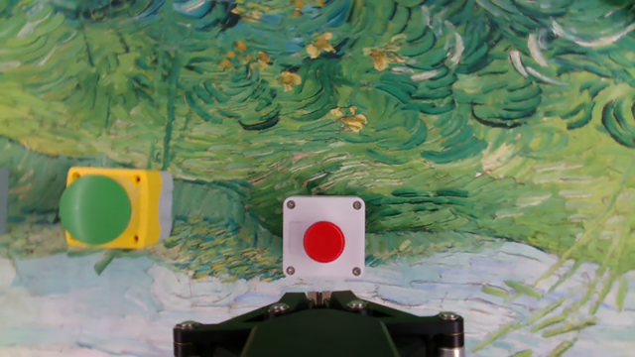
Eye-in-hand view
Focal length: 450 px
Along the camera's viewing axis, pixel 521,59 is 45.4 cm out.
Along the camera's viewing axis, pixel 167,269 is 46.6 cm out.
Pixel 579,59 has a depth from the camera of 45.3 cm.
